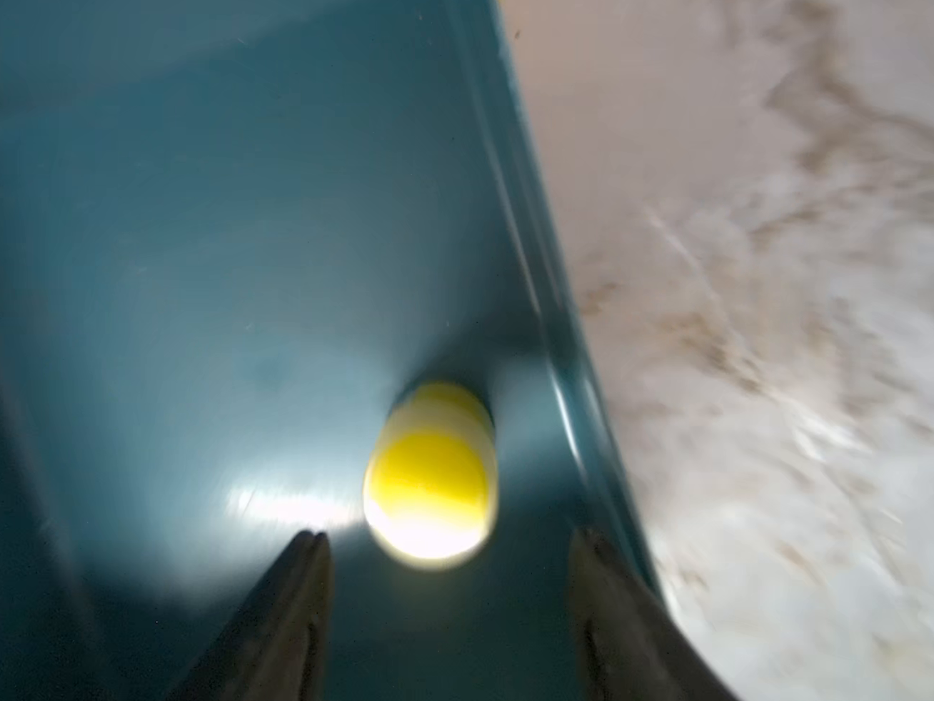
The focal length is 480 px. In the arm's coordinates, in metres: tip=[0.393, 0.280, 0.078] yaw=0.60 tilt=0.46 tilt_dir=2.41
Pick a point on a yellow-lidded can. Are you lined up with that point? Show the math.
Yellow-lidded can: at (434, 466)
Spot straight below the gripper: (463, 503)
Offset right in the image ≈ -0.008 m
Offset up in the image ≈ 0.008 m
Image right, in the arm's axes = (cos(yaw), sin(yaw)) = (cos(0.60), sin(0.60)) = (0.825, 0.565)
Image up, in the arm's axes = (-sin(yaw), cos(yaw)) = (-0.565, 0.825)
Move = offset right × image right + offset up × image up = -0.008 × (0.825, 0.565) + 0.008 × (-0.565, 0.825) = (-0.011, 0.002) m
Goal = tip + move = (0.393, 0.280) + (-0.011, 0.002) = (0.382, 0.282) m
Length of the move = √((-0.011)² + 0.002²) = 0.011 m
Lined up (within 0.02 m)? 0.011 < 0.02, so yes
